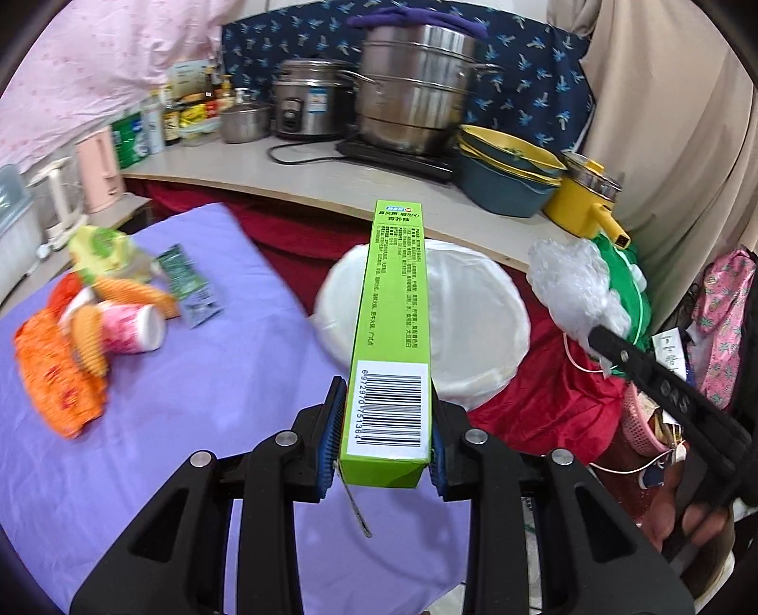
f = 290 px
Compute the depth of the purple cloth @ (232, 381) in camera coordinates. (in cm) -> 26.3 cm
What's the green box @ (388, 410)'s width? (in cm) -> 2.7 cm
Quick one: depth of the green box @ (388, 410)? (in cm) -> 8.6 cm
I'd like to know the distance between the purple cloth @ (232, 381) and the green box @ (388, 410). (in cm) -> 23.7 cm
